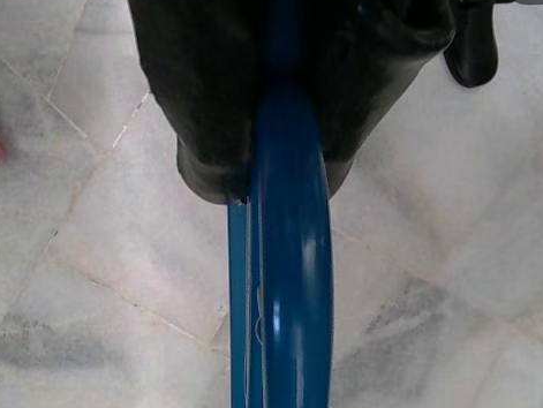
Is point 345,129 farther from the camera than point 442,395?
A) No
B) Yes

A)

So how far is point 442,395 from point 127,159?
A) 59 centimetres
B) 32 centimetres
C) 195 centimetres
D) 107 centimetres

A)

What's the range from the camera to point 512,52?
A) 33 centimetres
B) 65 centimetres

B)

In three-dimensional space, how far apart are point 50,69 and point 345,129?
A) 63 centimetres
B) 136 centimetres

A)

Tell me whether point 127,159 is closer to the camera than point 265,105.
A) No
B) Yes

A)

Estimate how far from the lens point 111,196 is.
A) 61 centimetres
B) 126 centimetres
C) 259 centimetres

A)

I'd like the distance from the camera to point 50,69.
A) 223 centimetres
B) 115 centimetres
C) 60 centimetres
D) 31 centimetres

C)

